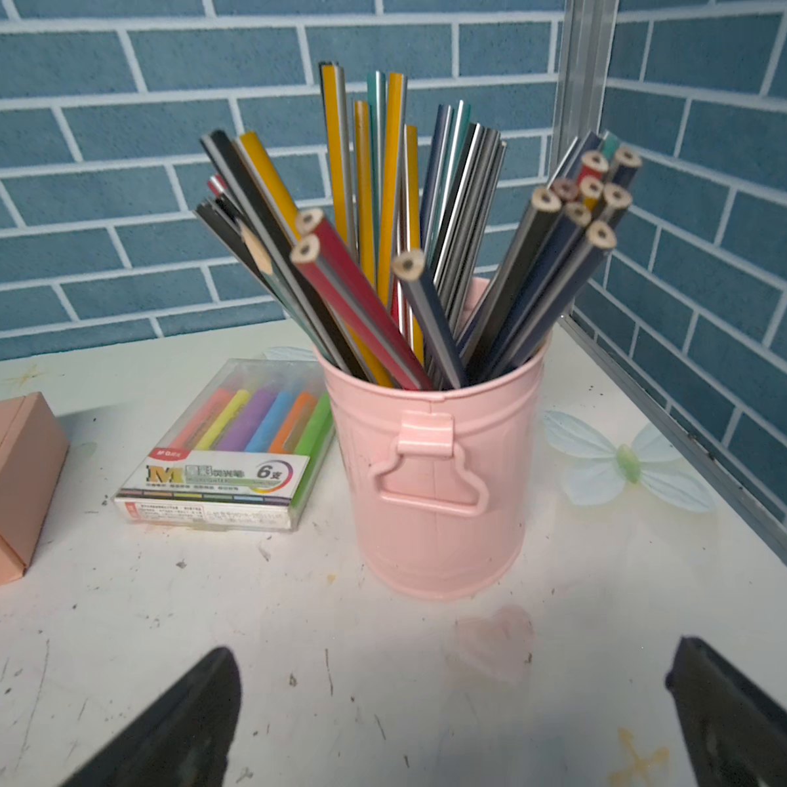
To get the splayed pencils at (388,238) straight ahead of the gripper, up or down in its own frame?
Up.

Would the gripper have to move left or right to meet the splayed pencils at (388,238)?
Left.

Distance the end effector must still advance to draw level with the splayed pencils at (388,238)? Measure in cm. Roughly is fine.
13cm.

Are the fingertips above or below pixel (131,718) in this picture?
Above.

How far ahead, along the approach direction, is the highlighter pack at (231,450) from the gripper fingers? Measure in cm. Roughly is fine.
17cm.

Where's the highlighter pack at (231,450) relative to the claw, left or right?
Left.

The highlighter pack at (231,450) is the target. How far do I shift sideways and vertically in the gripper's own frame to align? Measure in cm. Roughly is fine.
Left by 13cm, then down by 6cm.

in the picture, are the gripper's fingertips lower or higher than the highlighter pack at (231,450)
Lower.

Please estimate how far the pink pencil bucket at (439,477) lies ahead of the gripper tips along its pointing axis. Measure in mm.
75mm.

